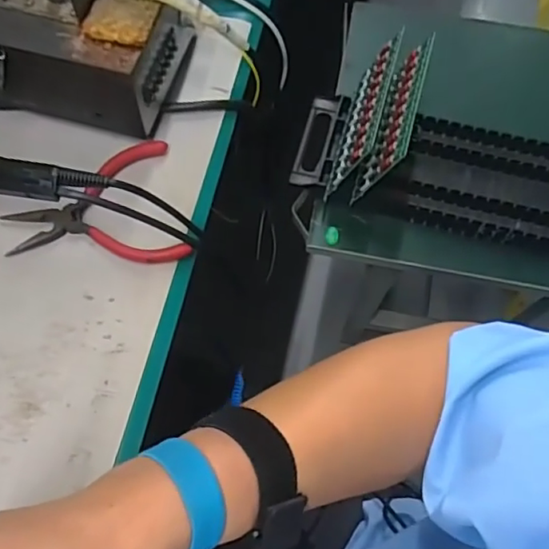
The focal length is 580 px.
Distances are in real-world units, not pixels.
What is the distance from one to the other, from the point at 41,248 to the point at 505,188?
56.3cm

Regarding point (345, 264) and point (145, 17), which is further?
point (345, 264)

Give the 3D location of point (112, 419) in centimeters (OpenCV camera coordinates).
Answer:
(-10.1, 9.0, 34.4)

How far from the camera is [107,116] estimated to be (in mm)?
400

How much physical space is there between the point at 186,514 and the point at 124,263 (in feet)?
0.640

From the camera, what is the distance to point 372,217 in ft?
2.323

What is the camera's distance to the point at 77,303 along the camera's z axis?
372 millimetres

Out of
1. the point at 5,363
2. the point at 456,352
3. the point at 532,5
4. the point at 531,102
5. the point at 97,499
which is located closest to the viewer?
the point at 97,499

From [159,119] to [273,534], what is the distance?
0.974ft

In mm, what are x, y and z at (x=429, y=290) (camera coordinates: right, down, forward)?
(270, 33, 1044)

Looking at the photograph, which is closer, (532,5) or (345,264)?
(345,264)

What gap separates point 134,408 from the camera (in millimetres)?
348

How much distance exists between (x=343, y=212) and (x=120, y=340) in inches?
16.03

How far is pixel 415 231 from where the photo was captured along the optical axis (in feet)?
2.327

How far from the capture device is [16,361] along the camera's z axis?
353 mm

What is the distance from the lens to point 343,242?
2.307 feet

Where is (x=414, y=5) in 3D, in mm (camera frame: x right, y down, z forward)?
(322, -627, 1427)

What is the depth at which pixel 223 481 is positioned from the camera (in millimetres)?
246

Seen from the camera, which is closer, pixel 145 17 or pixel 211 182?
pixel 145 17

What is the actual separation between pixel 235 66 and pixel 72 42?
0.424ft

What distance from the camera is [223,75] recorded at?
1.469 feet

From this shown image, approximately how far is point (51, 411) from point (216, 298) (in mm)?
305

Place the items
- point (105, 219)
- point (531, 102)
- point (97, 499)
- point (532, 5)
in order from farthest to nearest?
point (532, 5) > point (531, 102) > point (105, 219) > point (97, 499)
